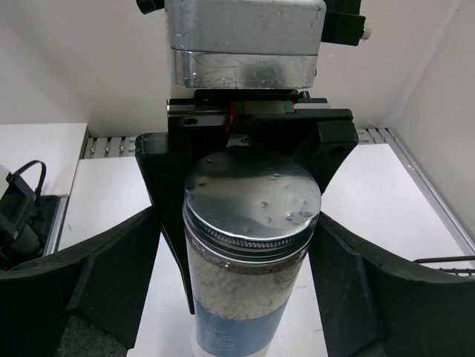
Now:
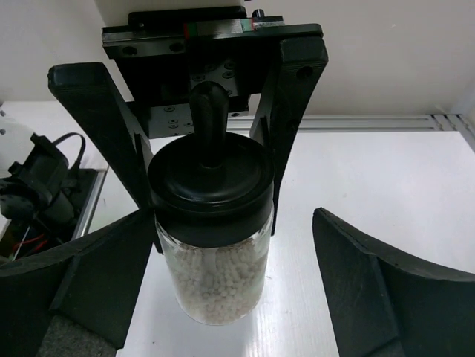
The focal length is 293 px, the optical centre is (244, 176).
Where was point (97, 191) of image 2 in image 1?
[61, 218]
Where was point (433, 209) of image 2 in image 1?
[371, 213]
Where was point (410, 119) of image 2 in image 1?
hidden
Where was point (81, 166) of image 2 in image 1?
[42, 194]
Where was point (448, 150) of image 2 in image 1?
[381, 160]
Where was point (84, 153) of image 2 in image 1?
[45, 179]
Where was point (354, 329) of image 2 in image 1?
on the gripper
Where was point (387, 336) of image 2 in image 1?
on the gripper
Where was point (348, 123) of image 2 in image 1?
hidden
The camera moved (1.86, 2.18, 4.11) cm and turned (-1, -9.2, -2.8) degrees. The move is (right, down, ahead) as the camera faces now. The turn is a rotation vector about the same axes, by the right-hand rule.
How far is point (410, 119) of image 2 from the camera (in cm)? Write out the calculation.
Same point in image 1: hidden, so can't triangulate
Depth ≈ 64.9 cm
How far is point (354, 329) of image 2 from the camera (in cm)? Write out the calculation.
Same point in image 1: it moves with the camera, so can't triangulate
Depth ≈ 9.3 cm
